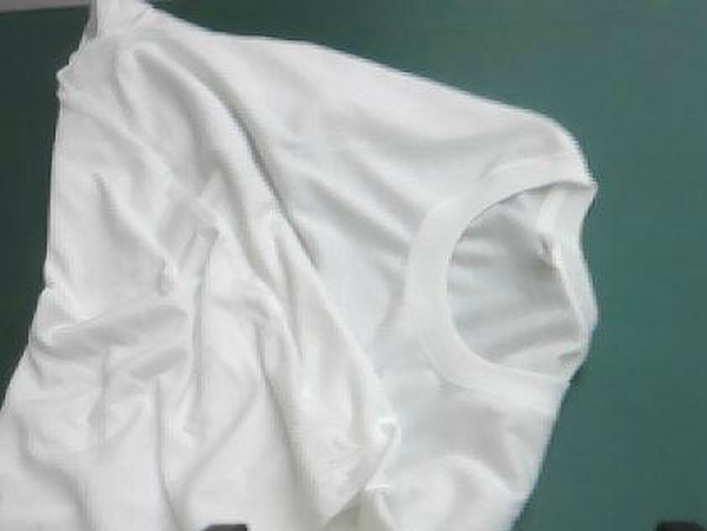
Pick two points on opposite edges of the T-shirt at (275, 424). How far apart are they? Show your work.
Real size: about 28.3 cm
Opposite edges: (17, 368), (534, 481)
Size in pixels = sqrt((534 - 17)^2 + (481 - 368)^2) = 529 px
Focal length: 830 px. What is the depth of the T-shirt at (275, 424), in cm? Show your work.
Distance = focal length * real size / size in pixels = 830 * 28.3 / 529 = 44.4 cm
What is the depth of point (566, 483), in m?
0.418
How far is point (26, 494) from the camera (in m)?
0.413
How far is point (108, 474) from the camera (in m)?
0.418
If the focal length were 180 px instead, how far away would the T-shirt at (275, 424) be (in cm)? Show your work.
Distance = focal length * real size / size in pixels = 180 * 28.3 / 529 = 9.6 cm
